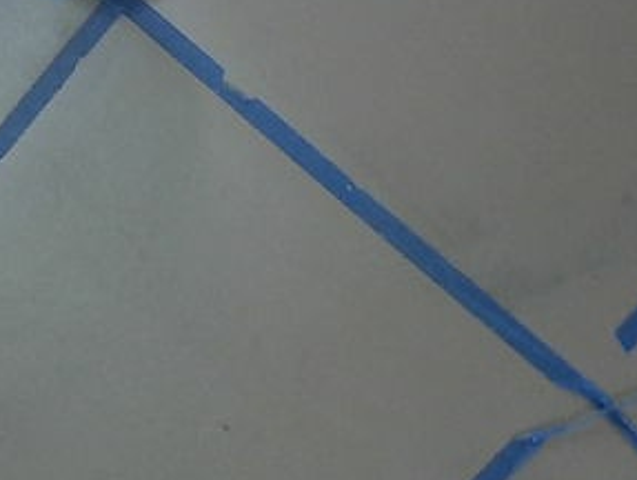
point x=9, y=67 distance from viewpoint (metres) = 0.43
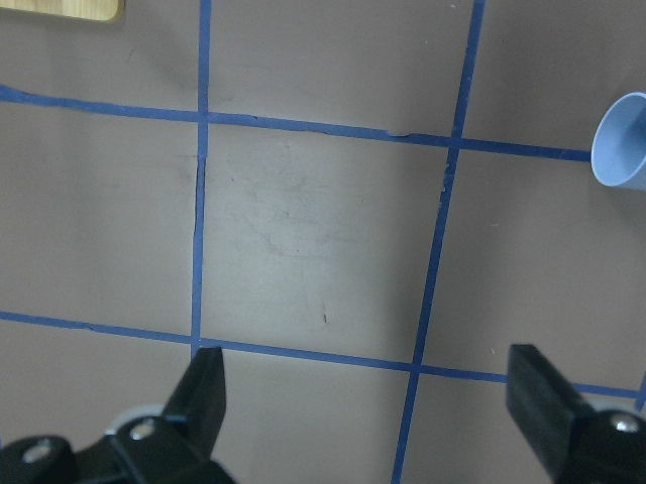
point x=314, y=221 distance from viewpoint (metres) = 0.47
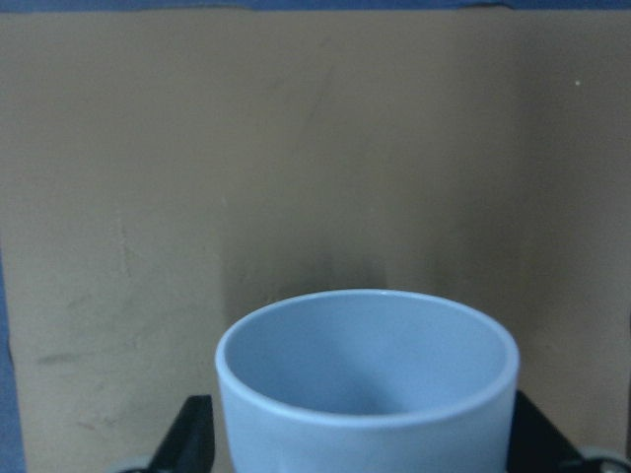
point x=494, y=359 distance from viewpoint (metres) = 0.15
